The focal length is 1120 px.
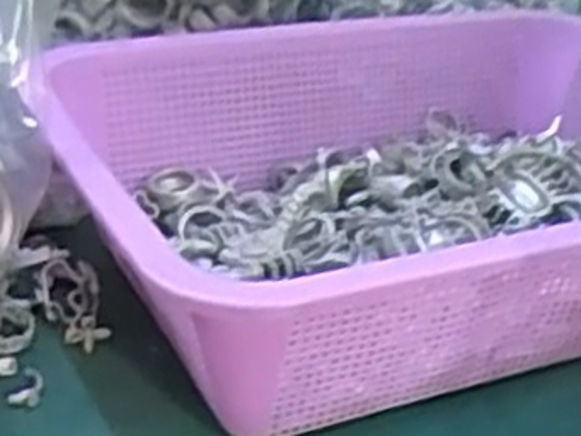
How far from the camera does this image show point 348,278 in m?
0.327

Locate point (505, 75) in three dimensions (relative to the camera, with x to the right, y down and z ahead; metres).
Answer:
(0.113, -0.075, 0.579)

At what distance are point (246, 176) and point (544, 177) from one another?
14.0cm

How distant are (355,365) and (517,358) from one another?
0.076 m

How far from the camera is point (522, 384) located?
425 millimetres

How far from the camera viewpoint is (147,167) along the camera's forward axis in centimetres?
51.5

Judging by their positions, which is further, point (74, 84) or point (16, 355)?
point (74, 84)

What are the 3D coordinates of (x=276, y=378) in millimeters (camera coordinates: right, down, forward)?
(-4, 50, 353)

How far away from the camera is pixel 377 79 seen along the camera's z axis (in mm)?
557

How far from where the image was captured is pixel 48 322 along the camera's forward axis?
1.452ft

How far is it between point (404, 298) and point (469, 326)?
0.046 metres

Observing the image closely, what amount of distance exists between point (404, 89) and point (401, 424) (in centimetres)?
21.3

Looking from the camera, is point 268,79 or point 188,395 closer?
point 188,395

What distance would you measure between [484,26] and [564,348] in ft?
0.710

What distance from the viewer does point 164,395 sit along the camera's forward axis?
406 mm

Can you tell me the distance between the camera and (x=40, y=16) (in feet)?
1.999

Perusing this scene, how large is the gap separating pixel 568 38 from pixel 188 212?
0.769ft

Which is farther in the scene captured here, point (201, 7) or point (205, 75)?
point (201, 7)

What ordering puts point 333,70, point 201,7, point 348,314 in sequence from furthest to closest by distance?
point 201,7 > point 333,70 > point 348,314

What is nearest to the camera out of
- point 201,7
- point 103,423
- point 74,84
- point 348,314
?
point 348,314

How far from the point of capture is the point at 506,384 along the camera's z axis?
424 millimetres

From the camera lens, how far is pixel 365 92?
555mm

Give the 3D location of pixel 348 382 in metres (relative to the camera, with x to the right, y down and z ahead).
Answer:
(0.020, 0.055, 0.377)
